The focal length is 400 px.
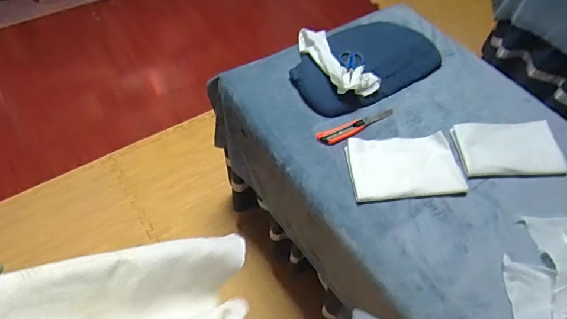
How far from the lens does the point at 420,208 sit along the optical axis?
2.680 ft

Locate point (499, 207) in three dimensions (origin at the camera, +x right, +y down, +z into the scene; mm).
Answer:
(456, 101, 819)

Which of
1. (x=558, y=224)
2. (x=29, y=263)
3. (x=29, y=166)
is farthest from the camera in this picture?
(x=29, y=166)

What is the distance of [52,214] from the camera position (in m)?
1.47

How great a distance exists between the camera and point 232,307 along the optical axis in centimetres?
32.6

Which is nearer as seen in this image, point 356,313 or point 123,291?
point 123,291

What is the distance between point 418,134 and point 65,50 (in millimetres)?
1745

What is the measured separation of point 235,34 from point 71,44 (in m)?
0.80

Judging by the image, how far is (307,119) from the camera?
960 mm

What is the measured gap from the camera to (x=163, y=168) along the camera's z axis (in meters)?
1.55

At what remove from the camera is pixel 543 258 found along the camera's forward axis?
75.1 centimetres

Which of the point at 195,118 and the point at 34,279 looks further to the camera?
the point at 195,118

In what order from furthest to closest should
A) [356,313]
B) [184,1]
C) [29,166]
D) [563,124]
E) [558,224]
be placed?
[184,1]
[29,166]
[563,124]
[558,224]
[356,313]

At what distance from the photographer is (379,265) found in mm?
765

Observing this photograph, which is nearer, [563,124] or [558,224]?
[558,224]

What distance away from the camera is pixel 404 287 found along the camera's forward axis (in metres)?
0.74

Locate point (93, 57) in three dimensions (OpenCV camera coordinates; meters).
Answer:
(-0.897, -0.483, 1.913)

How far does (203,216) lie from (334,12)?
1.25 metres

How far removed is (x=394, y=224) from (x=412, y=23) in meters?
0.64

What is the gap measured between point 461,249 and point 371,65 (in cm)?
49.2

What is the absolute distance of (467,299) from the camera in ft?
2.36

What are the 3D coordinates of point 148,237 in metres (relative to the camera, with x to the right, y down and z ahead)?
(-0.480, 0.278, 1.424)

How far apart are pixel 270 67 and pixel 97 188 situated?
2.871 feet
